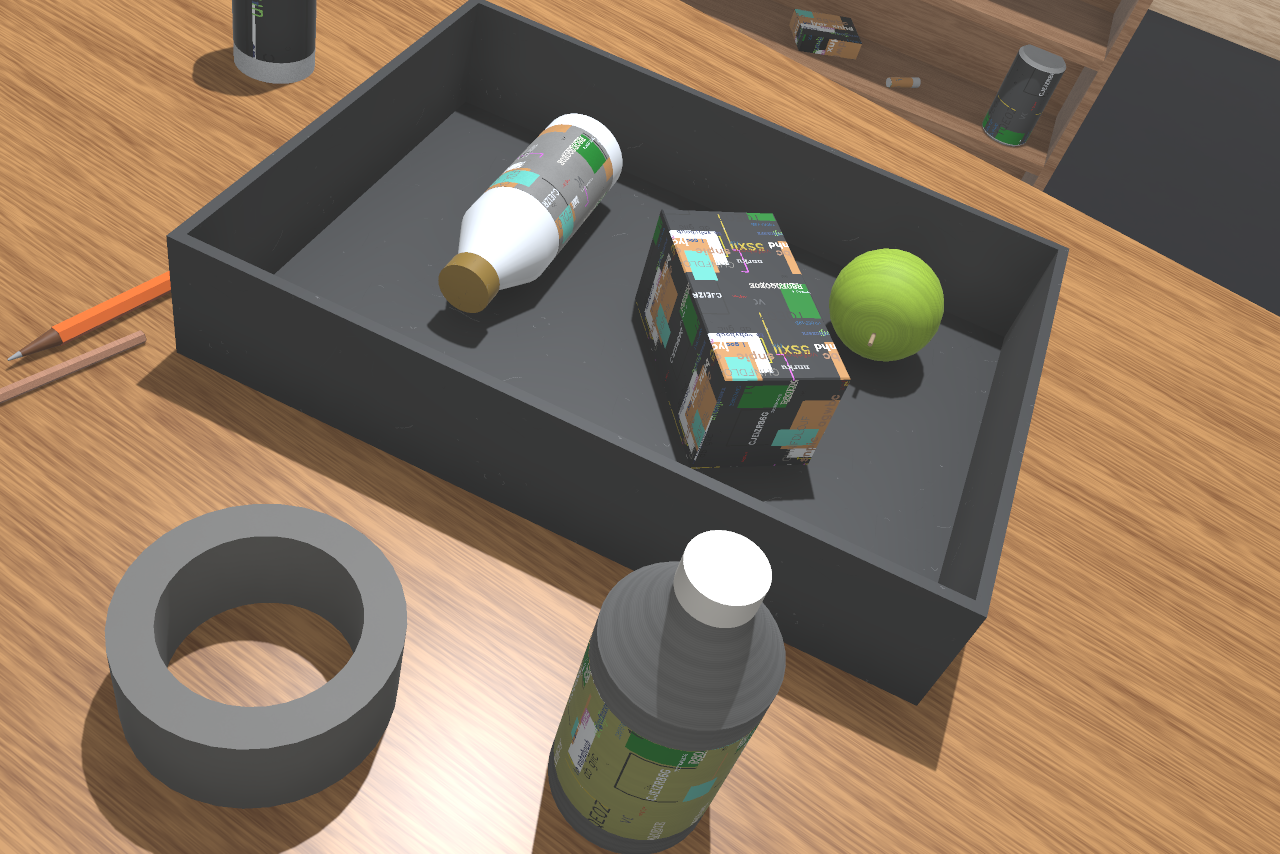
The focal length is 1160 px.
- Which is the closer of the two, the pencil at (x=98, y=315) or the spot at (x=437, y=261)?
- the pencil at (x=98, y=315)
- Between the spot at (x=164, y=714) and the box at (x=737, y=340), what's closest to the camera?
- the spot at (x=164, y=714)
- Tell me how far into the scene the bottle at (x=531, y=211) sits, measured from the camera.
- roughly 636 millimeters
